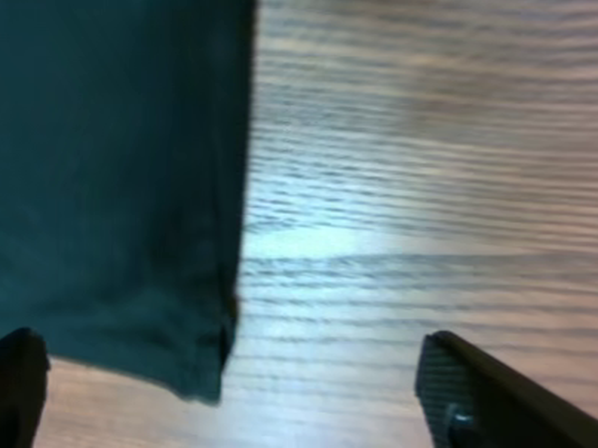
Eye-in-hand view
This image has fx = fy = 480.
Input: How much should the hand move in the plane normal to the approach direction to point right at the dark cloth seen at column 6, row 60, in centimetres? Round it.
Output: 7 cm left / 4 cm up
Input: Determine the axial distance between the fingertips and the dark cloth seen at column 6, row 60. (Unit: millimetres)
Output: approximately 70 mm
